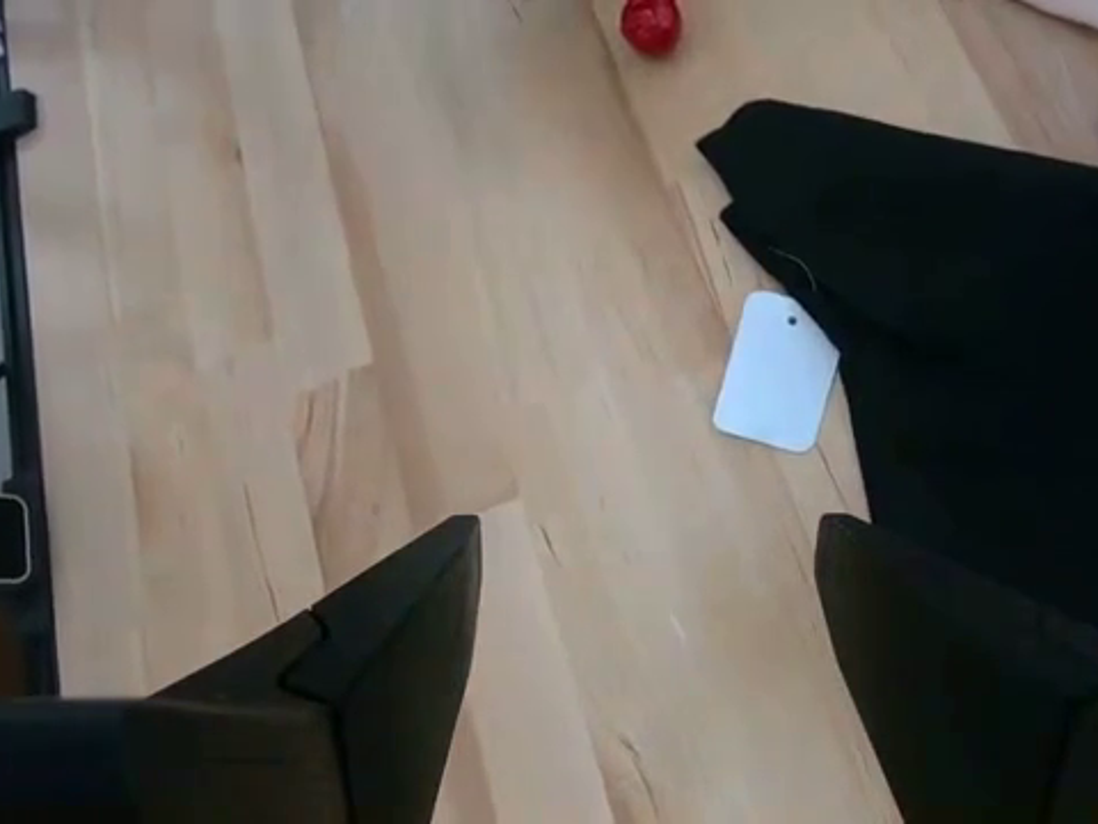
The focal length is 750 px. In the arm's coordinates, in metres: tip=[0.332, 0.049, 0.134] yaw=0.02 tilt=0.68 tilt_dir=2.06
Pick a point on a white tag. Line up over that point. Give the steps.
White tag: pixel (783, 355)
Spot straight below the gripper: (779, 576)
Offset right in the picture ~ 0.005 m
Offset up in the picture ~ 0.075 m
Picture right, in the arm's axes = (cos(yaw), sin(yaw)) = (cos(0.02), sin(0.02)) = (1.000, 0.020)
Picture up, in the arm's axes = (-sin(yaw), cos(yaw)) = (-0.020, 1.000)
Move = offset right * picture right + offset up * picture up = 0.005 * (1.000, 0.020) + 0.075 * (-0.020, 1.000) = (0.004, 0.075) m
New position = tip + move = (0.332, 0.049) + (0.004, 0.075) = (0.336, 0.124) m
Distance to move = sqrt(0.004**2 + 0.075**2) = 0.075 m
Lined up before the move (within 0.02 m)? 0.075 >= 0.02, so no
